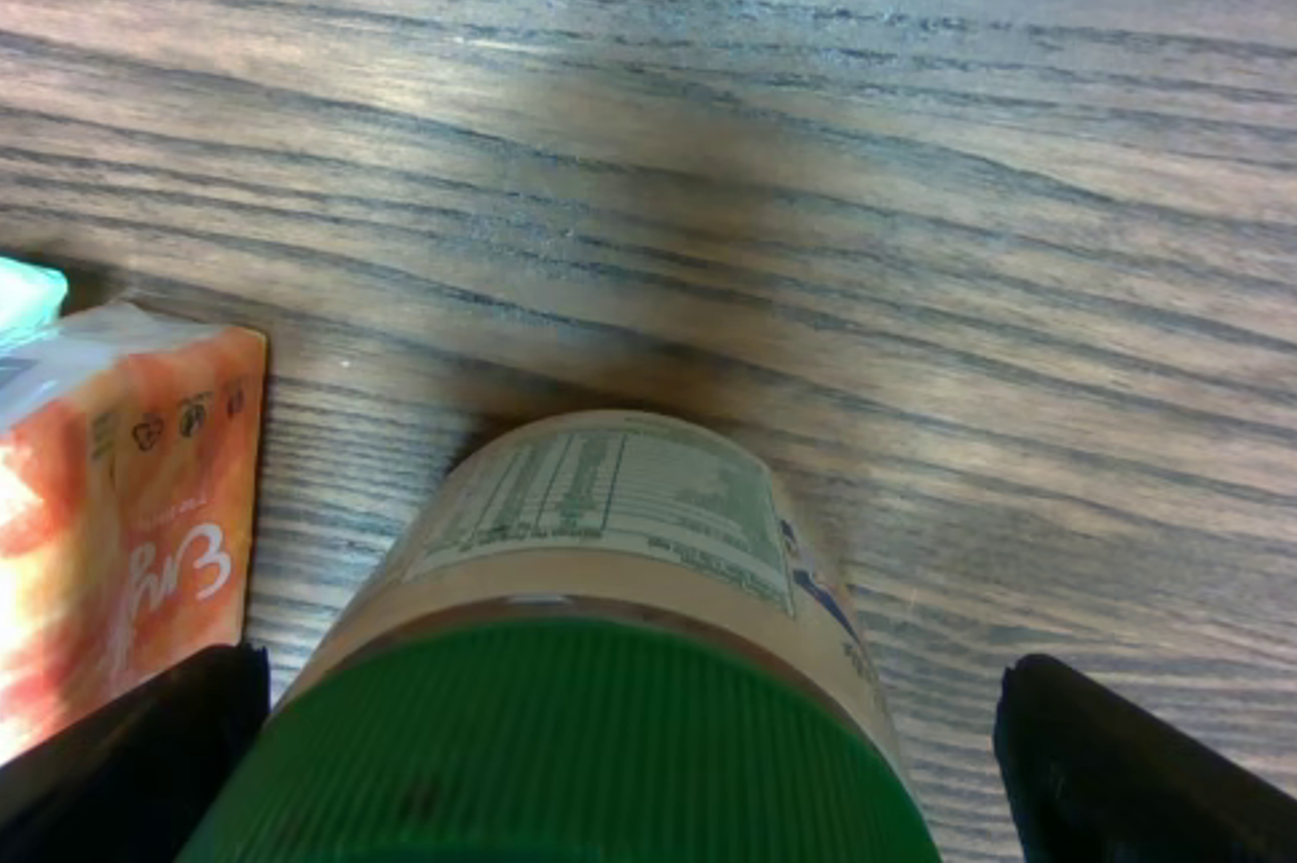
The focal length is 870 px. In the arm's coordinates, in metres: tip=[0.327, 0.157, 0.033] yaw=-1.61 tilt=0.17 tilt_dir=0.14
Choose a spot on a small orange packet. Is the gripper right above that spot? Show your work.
Small orange packet: pixel (20, 473)
Going straight down, the gripper lands at: (644, 537)
Offset right in the picture ~ -0.059 m
Offset up in the picture ~ 0.028 m
Picture right, in the arm's axes = (cos(yaw), sin(yaw)) = (cos(-1.61), sin(-1.61)) = (-0.039, -0.999)
Picture up, in the arm's axes = (-sin(yaw), cos(yaw)) = (0.999, -0.039)
Move = offset right * picture right + offset up * picture up = -0.059 * (-0.039, -0.999) + 0.028 * (0.999, -0.039) = (0.030, 0.058) m
New position = tip + move = (0.327, 0.157) + (0.030, 0.058) = (0.357, 0.215) m
Distance to move = sqrt(0.030**2 + 0.058**2) = 0.065 m
Lined up (within 0.02 m)? 0.065 >= 0.02, so no
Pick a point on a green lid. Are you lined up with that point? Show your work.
Green lid: pixel (545, 741)
Going straight down, the gripper lands at: (644, 537)
Offset right in the picture ~ -0.005 m
Offset up in the picture ~ 0.018 m, ignoring height (the point only appears below the landing spot because of the viewpoint)
Picture right, in the arm's axes = (cos(yaw), sin(yaw)) = (cos(-1.61), sin(-1.61)) = (-0.039, -0.999)
Picture up, in the arm's axes = (-sin(yaw), cos(yaw)) = (0.999, -0.039)
Move = offset right * picture right + offset up * picture up = -0.005 * (-0.039, -0.999) + 0.018 * (0.999, -0.039) = (0.018, 0.004) m
New position = tip + move = (0.327, 0.157) + (0.018, 0.004) = (0.345, 0.161) m
Distance to move = sqrt(0.018**2 + 0.004**2) = 0.018 m
Lined up (within 0.02 m)? 0.018 < 0.02, so yes
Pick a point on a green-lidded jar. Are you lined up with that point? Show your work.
Green-lidded jar: pixel (585, 692)
Going straight down, the gripper lands at: (644, 537)
Offset right in the picture ~ -0.003 m
Offset up in the picture ~ 0.018 m, ignoring height (the point only appears below the landing spot because of the viewpoint)
Picture right, in the arm's axes = (cos(yaw), sin(yaw)) = (cos(-1.61), sin(-1.61)) = (-0.039, -0.999)
Picture up, in the arm's axes = (-sin(yaw), cos(yaw)) = (0.999, -0.039)
Move = offset right * picture right + offset up * picture up = -0.003 * (-0.039, -0.999) + 0.018 * (0.999, -0.039) = (0.018, 0.002) m
New position = tip + move = (0.327, 0.157) + (0.018, 0.002) = (0.345, 0.159) m
Distance to move = sqrt(0.018**2 + 0.002**2) = 0.018 m
Lined up (within 0.02 m)? 0.018 < 0.02, so yes
